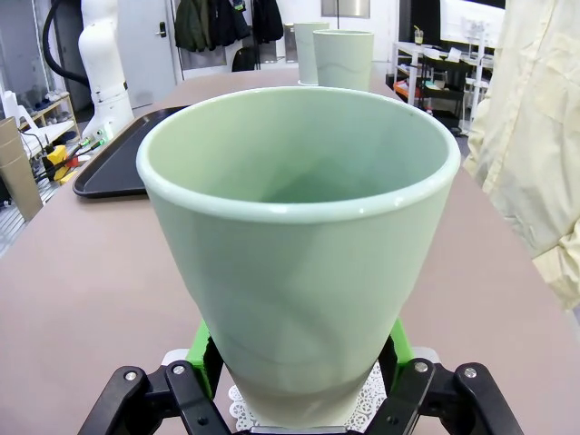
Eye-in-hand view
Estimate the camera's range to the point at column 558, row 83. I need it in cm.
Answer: 36.8 centimetres
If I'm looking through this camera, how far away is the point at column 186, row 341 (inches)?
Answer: 8.2 inches
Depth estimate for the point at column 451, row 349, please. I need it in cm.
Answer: 18.9 centimetres
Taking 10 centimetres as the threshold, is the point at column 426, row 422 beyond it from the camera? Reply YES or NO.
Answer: YES
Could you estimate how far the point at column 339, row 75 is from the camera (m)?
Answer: 0.413 metres
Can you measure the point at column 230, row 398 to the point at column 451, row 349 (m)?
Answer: 0.147 metres
